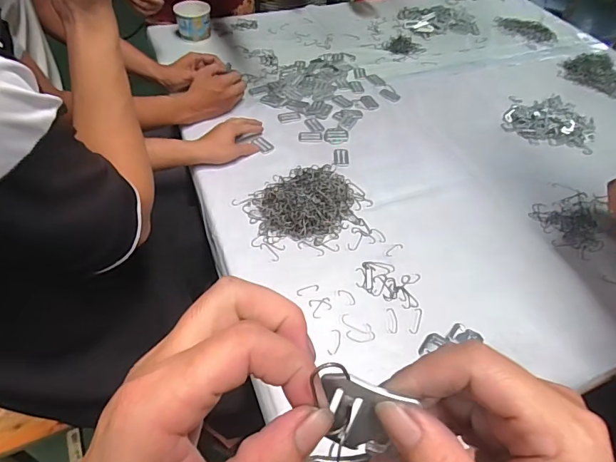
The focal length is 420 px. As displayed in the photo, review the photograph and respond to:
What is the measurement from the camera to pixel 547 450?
5.34 inches

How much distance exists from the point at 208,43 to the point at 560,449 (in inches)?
47.16

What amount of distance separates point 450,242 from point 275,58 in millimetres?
690

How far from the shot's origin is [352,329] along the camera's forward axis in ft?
1.900

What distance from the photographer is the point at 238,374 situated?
0.141 m

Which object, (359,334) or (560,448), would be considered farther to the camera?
(359,334)

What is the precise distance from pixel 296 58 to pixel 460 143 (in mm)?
497

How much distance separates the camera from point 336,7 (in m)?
1.333

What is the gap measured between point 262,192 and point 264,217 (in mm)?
56

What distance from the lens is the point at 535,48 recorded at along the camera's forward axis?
1160mm

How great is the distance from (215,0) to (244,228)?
0.851 m

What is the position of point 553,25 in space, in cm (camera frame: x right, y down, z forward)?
(74.3, -62.2, 126.4)

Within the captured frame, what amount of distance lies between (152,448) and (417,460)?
0.090m

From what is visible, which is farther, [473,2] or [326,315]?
[473,2]

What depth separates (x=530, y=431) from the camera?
0.138 m

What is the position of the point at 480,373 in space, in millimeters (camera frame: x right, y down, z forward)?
(60, 50, 145)

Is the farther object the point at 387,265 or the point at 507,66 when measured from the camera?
the point at 507,66

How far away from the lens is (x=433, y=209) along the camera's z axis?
2.412ft

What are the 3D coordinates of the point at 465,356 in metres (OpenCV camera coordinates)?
(0.056, 0.044, 0.148)

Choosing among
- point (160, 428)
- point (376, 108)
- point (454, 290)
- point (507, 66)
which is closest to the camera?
point (160, 428)

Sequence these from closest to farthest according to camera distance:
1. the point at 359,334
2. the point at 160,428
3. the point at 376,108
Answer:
the point at 160,428, the point at 359,334, the point at 376,108

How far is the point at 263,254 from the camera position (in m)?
0.656

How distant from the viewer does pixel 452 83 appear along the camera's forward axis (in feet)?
3.364
